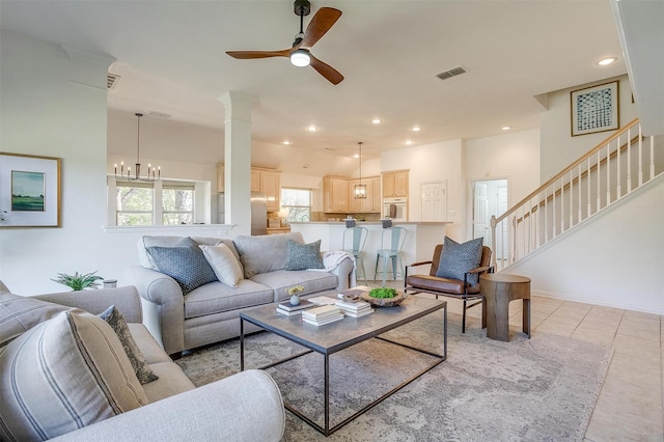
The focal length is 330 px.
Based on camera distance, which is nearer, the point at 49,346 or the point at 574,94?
the point at 49,346

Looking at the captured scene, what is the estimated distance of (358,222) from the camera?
18.9 feet

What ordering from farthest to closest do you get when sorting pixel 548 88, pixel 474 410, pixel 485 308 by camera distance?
pixel 548 88
pixel 485 308
pixel 474 410

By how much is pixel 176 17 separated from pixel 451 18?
8.00 ft

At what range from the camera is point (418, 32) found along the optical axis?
10.3 ft

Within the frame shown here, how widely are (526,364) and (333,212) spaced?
7709 millimetres

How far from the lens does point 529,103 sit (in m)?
5.06

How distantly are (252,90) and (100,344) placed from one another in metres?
4.30

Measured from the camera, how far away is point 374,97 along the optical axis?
4832 mm

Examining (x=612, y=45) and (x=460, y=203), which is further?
(x=460, y=203)

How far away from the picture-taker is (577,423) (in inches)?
68.8

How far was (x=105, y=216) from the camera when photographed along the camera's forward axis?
11.9 ft

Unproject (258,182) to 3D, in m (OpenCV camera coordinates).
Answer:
(-1.84, -0.98, 8.18)

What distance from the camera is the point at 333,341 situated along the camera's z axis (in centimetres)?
172

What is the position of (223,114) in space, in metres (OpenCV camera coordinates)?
(-1.92, -1.88, 5.77)

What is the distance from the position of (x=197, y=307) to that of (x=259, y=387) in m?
1.98

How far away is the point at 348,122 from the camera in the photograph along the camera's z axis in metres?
6.16

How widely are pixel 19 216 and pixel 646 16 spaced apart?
484 centimetres

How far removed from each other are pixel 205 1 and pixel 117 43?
49.8 inches

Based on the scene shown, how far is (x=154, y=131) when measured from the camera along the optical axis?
6.37 meters

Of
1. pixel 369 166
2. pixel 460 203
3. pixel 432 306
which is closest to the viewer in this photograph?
pixel 432 306

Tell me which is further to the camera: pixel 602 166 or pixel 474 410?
pixel 602 166

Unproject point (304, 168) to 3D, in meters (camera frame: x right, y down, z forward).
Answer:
(-0.78, -1.48, 9.20)
